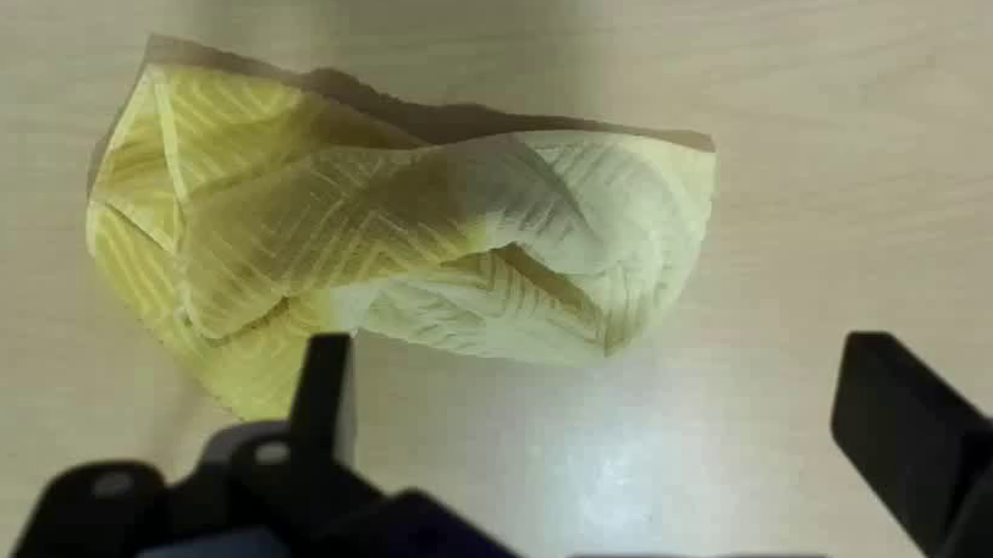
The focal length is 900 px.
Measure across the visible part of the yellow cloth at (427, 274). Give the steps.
Physical size ≈ 35.1 cm
Edge pixels: (87, 221), (661, 311)
Size in pixels = sqrt((661 - 87)^2 + (311 - 221)^2) = 581 px
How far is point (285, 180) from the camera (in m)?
0.486
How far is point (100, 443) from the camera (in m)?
0.614
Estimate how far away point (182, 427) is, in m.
0.604
